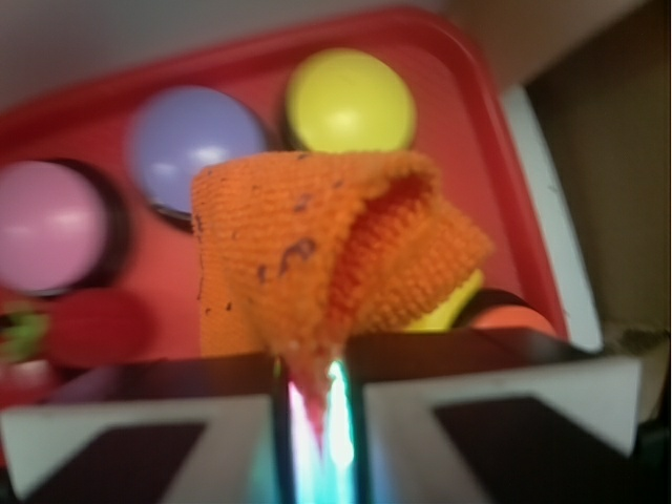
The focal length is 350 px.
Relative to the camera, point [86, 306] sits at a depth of 173 mm.
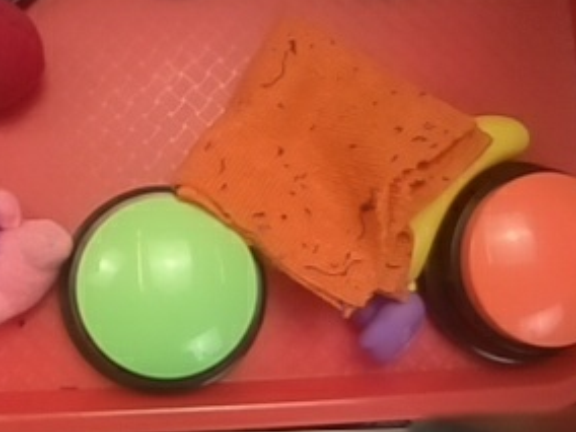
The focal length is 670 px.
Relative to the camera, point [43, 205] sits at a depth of 277 mm.
